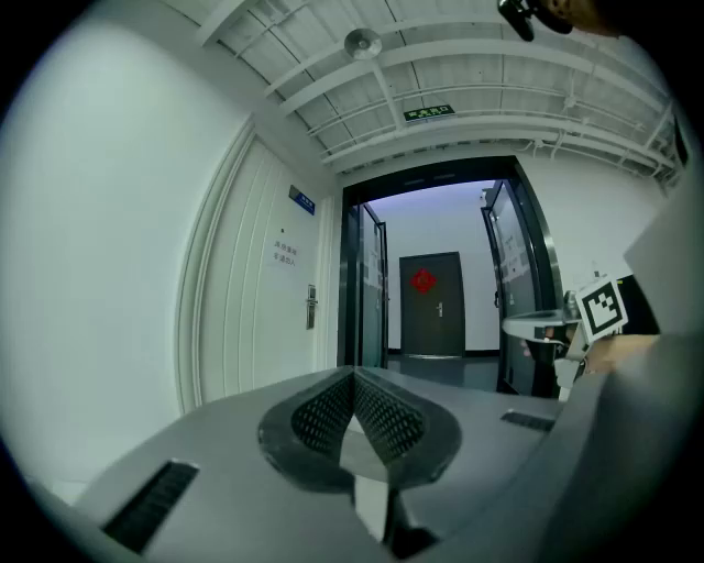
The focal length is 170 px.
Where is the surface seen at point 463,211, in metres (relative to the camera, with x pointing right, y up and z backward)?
(2.876, 1.788, -3.588)

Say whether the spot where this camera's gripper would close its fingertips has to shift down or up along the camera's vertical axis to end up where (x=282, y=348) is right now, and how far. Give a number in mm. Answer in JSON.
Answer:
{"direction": "down", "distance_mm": 363}

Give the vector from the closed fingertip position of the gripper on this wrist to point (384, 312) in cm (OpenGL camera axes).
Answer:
(43.5, -36.6, -205.0)

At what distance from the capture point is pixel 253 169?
833mm

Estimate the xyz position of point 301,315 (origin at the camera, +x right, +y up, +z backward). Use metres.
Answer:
(-0.352, -0.241, -1.149)

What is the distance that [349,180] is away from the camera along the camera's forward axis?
6.167 feet

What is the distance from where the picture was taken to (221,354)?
0.622 metres

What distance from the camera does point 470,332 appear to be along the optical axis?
3.055 meters

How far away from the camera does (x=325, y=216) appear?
1.482 m

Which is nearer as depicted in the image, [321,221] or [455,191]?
[321,221]

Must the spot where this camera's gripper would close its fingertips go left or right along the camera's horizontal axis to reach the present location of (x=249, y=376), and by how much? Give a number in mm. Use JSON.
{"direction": "left", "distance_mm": 544}

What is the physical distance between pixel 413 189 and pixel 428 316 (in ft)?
9.133

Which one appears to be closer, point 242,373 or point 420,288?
point 242,373

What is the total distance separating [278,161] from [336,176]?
0.887m

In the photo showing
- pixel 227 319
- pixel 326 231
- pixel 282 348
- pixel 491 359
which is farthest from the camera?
pixel 491 359

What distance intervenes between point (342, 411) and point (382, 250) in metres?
2.342

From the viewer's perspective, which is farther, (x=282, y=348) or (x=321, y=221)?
(x=321, y=221)

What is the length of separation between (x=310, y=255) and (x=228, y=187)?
750 millimetres

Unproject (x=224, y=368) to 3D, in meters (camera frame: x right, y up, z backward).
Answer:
(-0.595, -0.415, -0.619)

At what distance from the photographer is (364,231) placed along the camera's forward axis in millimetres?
1843

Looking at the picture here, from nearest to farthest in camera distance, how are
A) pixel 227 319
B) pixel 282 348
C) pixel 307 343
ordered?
1. pixel 227 319
2. pixel 282 348
3. pixel 307 343

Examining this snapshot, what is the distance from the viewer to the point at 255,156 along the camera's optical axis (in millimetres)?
837

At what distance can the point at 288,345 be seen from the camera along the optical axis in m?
1.004

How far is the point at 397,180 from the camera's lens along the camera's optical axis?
1.652 meters

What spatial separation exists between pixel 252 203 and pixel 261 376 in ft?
3.266

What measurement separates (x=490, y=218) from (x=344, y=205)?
6.284ft

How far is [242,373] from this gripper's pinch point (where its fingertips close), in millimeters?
911
